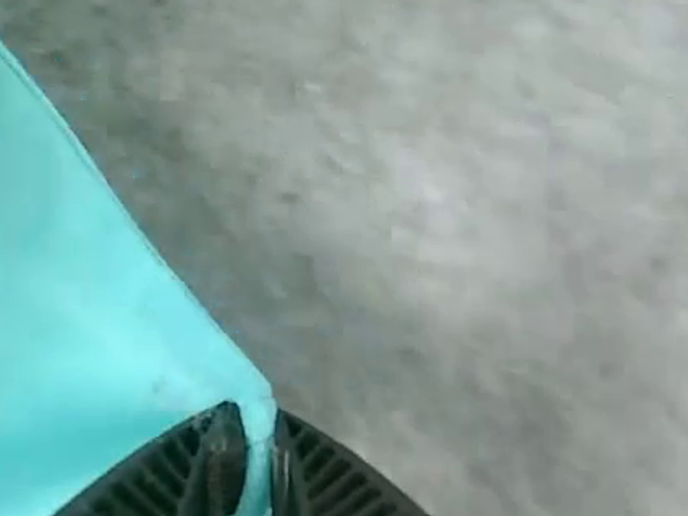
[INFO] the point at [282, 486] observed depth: 11.7 cm
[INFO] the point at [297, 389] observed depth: 22.5 cm
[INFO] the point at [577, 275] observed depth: 25.0 cm
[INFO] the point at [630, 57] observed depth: 25.5 cm
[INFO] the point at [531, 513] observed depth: 24.5 cm
